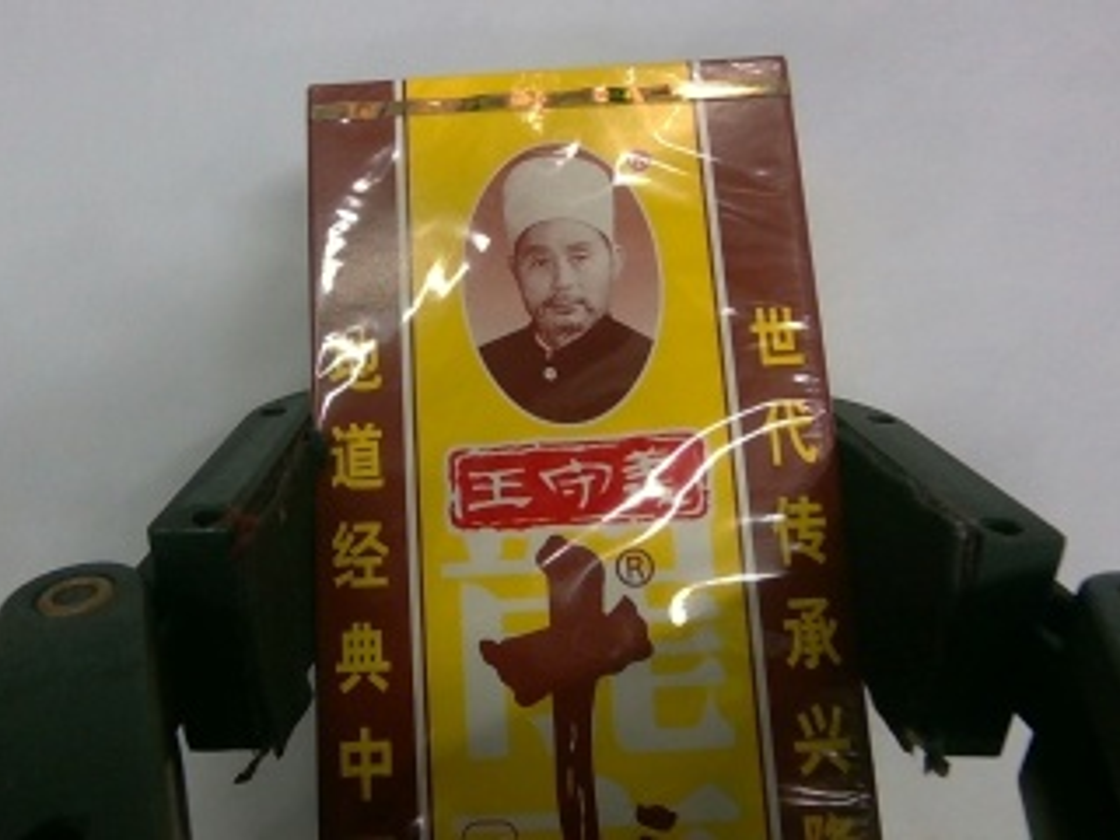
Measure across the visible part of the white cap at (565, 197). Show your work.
True size ≈ 1.1 cm
Endpoints: (505, 197), (610, 197)
Size in pixels = 610 - 505 = 105 px
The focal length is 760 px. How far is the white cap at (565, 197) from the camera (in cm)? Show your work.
Depth = focal length × true size / size in pixels = 760 × 1.1 / 105 = 8.0 cm
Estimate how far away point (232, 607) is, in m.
0.06
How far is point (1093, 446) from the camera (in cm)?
10.4
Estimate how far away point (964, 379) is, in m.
0.11
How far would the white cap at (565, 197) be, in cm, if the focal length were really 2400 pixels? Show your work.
Depth = focal length × true size / size in pixels = 2400 × 1.1 / 105 = 25.1 cm
